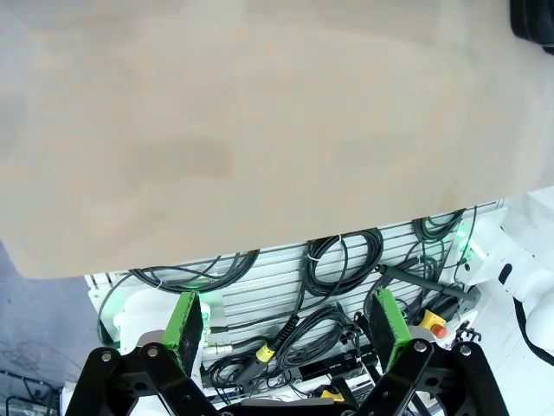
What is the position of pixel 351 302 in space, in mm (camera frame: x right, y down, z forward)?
(181, 219, 716)

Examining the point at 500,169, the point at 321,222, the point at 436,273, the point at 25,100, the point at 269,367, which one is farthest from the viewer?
the point at 436,273

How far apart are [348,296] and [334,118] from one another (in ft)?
1.655

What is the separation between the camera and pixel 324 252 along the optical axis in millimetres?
569

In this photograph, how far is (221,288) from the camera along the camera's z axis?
53.7 cm

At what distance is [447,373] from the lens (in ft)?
0.280

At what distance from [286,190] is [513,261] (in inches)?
25.50

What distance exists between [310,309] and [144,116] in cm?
54.7

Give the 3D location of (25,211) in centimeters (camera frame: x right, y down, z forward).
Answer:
(-25.6, 0.0, 24.5)

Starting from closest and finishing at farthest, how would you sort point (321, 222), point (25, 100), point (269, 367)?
1. point (25, 100)
2. point (321, 222)
3. point (269, 367)

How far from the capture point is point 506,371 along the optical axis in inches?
31.99

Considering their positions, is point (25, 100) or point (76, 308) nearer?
point (25, 100)

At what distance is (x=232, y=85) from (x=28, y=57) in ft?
0.626

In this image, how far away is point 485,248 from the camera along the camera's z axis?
672 millimetres

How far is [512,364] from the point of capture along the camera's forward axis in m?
0.793

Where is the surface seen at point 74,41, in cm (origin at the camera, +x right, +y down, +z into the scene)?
(-16.8, -14.0, 19.3)

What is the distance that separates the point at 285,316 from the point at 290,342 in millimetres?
66

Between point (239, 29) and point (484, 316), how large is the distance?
120.5cm

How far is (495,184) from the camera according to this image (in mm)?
454

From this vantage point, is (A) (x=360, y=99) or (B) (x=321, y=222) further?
(B) (x=321, y=222)

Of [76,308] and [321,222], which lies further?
[76,308]

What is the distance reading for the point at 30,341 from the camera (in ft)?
4.518

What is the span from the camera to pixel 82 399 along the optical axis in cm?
6.8
